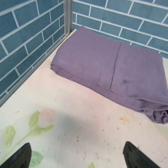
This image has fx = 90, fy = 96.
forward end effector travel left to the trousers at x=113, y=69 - 221 millimeters.
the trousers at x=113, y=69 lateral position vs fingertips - Right: 115 millimeters.
